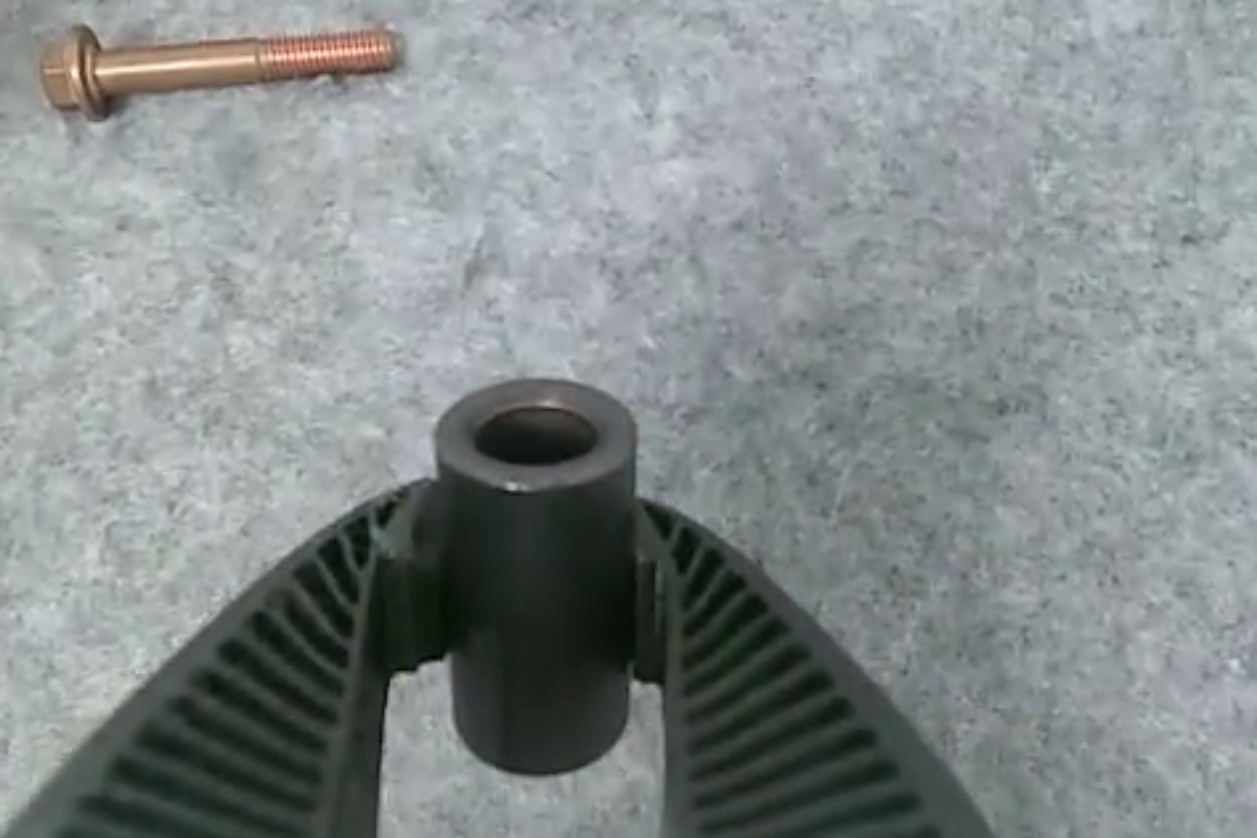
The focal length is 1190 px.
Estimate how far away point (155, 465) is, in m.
0.237
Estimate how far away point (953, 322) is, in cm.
24.5
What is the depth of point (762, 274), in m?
0.250
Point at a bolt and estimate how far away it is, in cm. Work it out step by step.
Pixel: (83, 75)
Endpoints: (40, 73), (327, 76)
Size in the image = sqrt((327 - 40)^2 + (76 - 73)^2) = 287 px
Physical size: about 6.0 cm
Distance = focal length * physical size / size in the image = 1190 * 6.0 / 287 = 24.9 cm
